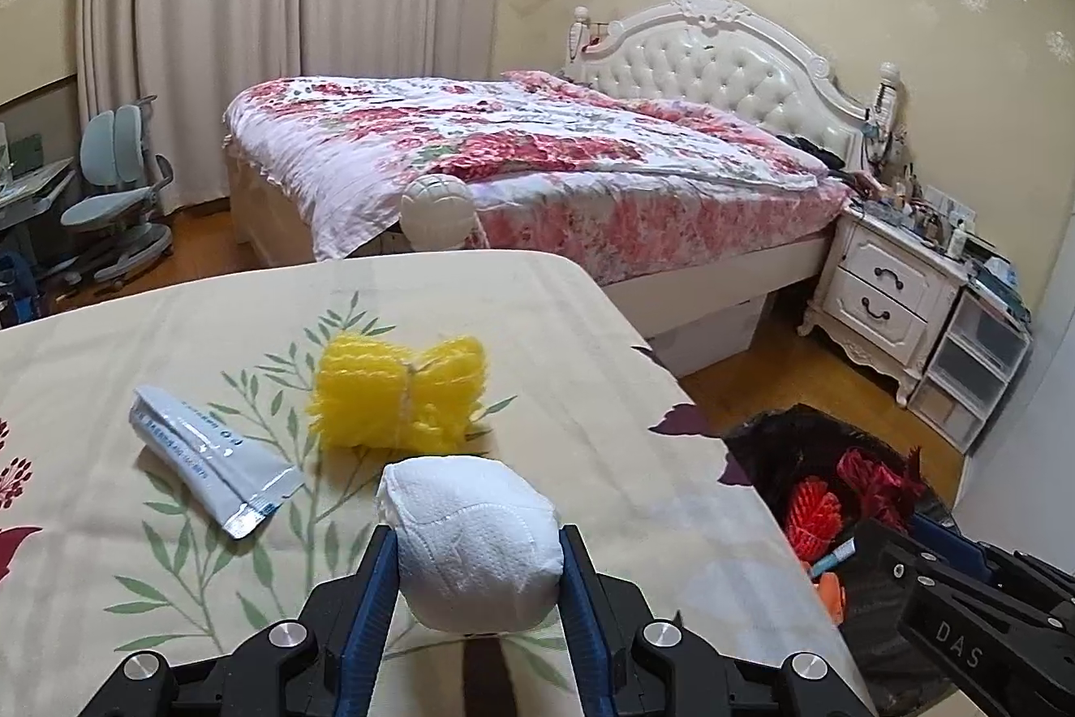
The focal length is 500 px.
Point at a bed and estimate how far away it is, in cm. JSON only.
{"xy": [518, 161], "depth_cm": 66.6}
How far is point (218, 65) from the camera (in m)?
1.867
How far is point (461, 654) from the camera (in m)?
0.153
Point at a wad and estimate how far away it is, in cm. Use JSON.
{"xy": [473, 555], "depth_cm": 10.7}
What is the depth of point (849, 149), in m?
1.406
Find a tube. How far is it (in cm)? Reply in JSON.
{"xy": [209, 458], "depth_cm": 18.6}
